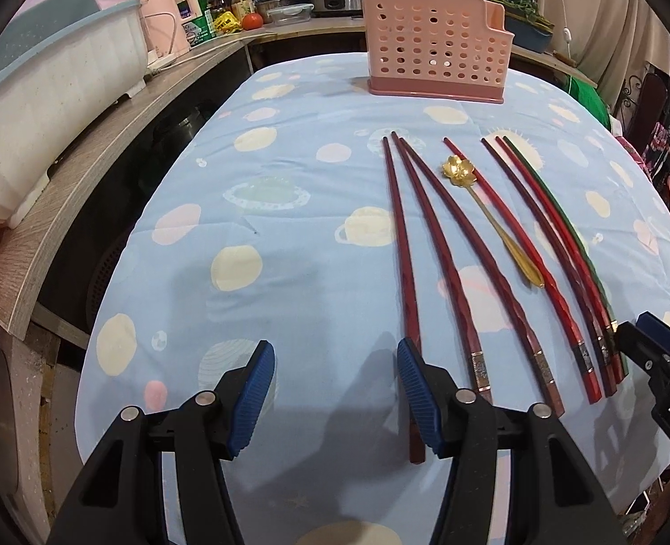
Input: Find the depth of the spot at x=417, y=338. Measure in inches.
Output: Around 5.2 in.
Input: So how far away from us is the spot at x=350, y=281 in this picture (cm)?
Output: Maybe 15.4 cm.
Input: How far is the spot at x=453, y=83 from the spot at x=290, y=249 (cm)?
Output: Best guess: 29.2 cm.
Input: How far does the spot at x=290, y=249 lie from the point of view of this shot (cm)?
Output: I'd estimate 17.0 cm.
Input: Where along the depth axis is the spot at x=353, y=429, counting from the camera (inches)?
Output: About 4.4 in from the camera.
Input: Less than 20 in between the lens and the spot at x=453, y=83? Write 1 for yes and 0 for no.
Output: 1
